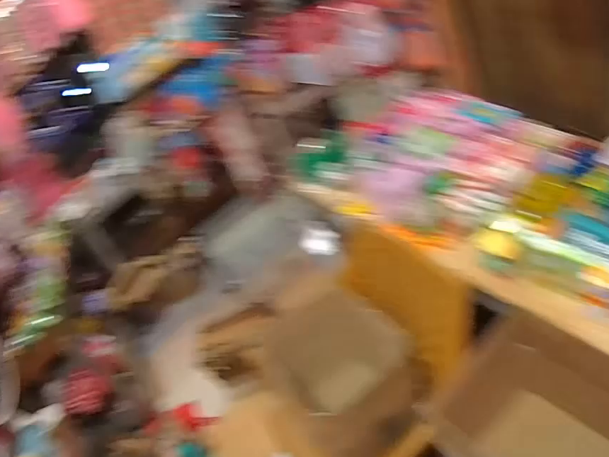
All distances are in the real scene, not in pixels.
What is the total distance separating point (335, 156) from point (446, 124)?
0.363 metres

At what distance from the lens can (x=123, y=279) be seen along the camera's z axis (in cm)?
259.4

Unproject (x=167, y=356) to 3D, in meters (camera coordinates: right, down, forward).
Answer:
(-0.777, 0.664, 2.242)

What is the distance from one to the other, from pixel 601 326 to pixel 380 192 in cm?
69.1

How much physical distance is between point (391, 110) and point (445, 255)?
680 mm

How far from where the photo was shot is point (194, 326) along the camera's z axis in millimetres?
2252

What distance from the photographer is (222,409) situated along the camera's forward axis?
185.0 centimetres

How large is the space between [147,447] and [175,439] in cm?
13.7

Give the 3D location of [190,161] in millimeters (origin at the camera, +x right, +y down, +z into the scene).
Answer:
(-546, -326, 2006)

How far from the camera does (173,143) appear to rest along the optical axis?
194.2 centimetres

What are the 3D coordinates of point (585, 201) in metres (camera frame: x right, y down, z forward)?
(0.585, -0.079, 0.781)

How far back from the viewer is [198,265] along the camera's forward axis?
2.541m

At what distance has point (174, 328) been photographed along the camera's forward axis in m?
2.323

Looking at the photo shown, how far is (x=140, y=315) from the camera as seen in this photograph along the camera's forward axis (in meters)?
2.448

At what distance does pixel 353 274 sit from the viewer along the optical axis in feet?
3.967

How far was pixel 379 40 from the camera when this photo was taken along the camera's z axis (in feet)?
4.397
